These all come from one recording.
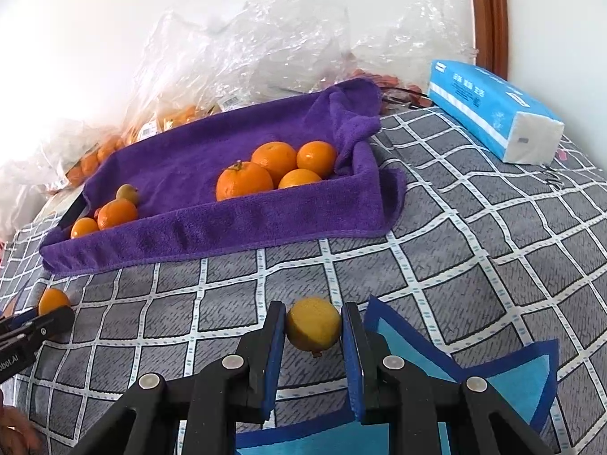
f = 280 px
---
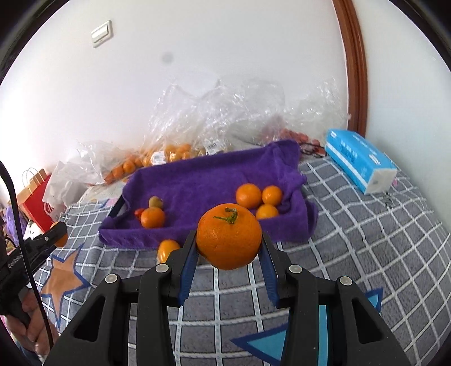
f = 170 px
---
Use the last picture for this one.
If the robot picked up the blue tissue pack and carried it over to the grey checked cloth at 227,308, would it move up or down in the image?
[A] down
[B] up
[A] down
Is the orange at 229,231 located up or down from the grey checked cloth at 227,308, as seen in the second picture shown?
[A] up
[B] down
[A] up
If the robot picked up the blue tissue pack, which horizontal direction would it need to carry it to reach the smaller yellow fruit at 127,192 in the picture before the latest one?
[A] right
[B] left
[B] left
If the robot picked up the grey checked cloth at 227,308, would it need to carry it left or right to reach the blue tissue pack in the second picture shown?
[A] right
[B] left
[A] right
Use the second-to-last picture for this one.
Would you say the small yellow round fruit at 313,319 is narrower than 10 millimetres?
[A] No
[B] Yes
[A] No
